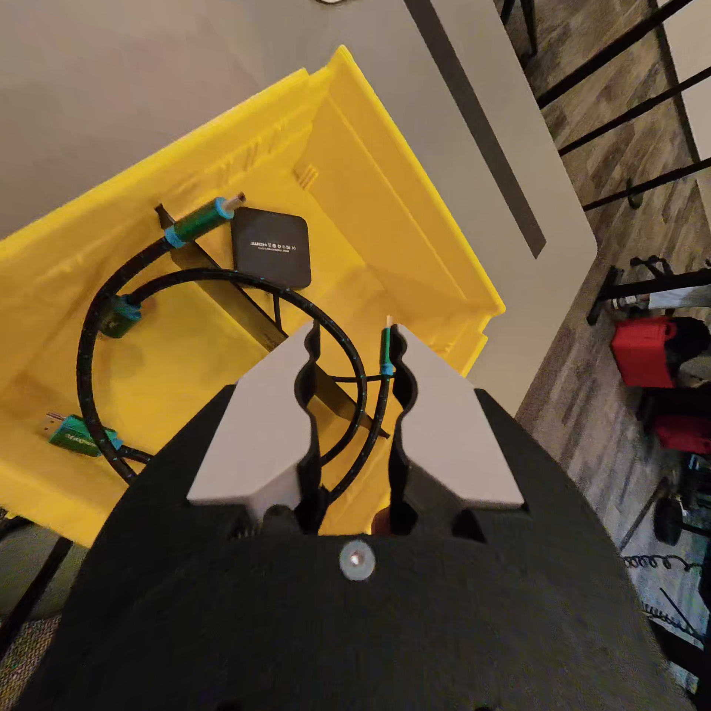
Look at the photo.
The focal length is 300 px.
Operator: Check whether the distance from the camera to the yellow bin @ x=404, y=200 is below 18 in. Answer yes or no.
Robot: yes
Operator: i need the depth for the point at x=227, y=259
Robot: 23.7 cm
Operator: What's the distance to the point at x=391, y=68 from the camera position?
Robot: 33.2 cm
